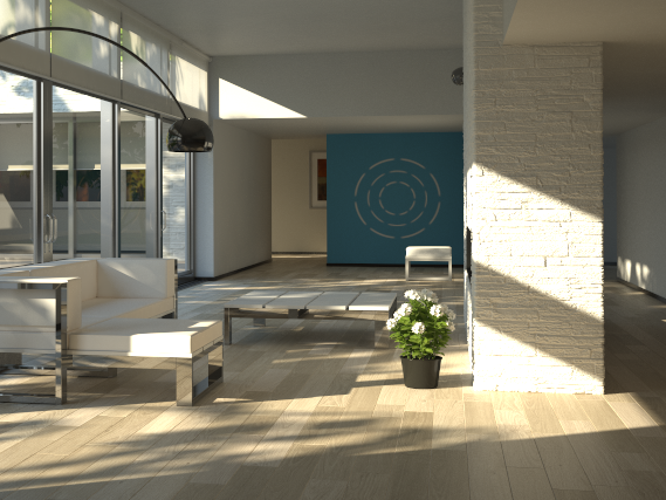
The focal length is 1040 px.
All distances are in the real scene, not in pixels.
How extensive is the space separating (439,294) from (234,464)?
8.08 meters

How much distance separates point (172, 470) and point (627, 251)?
10.4 meters

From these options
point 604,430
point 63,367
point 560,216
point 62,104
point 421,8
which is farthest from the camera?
point 421,8

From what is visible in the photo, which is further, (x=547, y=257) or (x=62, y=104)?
(x=62, y=104)

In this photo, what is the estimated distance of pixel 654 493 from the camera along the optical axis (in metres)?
3.98

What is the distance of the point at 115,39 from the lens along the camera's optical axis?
990 cm

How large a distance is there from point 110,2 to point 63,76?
1.48 meters

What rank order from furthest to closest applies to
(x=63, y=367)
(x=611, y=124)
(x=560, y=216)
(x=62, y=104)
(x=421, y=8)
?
(x=611, y=124)
(x=421, y=8)
(x=62, y=104)
(x=560, y=216)
(x=63, y=367)

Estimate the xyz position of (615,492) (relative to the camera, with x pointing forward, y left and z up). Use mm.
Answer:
(3983, -1026, -885)

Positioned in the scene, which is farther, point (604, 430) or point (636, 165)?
point (636, 165)

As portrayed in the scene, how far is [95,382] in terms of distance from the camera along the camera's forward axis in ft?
20.1

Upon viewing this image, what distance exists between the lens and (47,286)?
539cm

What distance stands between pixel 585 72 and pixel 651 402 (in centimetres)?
182

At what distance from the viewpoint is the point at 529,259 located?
19.6ft

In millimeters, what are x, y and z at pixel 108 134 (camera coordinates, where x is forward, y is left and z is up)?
(9934, 2188, 1128)

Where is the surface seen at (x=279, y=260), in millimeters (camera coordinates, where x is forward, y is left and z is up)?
(19035, 991, -191)

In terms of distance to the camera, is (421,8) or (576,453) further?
(421,8)

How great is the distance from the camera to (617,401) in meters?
5.78

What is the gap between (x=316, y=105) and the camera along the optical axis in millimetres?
13788

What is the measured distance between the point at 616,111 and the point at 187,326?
619cm

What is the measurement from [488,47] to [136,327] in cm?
253

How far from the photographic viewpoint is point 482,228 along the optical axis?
599 cm

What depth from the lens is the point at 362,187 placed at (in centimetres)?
1721
